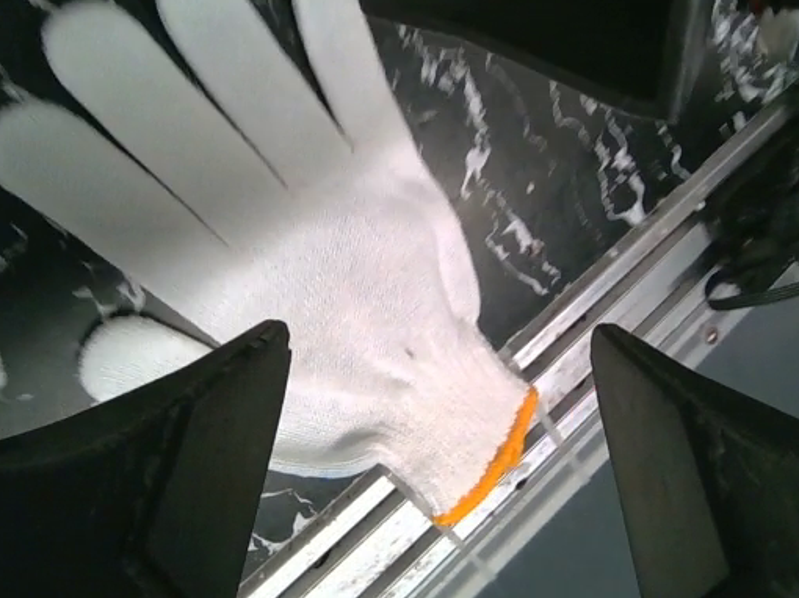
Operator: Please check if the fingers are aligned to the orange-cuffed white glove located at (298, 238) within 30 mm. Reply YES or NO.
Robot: NO
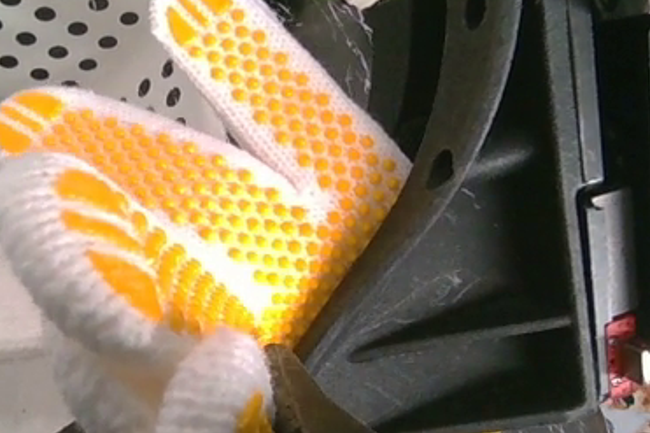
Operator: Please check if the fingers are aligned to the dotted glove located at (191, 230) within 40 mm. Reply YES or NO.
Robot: YES
